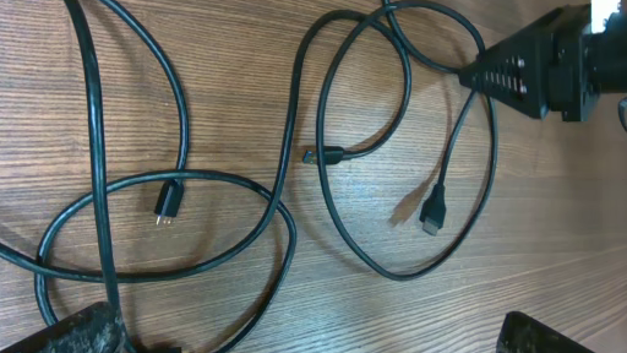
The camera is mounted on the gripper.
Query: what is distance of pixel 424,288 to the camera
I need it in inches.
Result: 15.2in.
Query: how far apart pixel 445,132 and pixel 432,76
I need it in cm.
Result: 5.5cm.
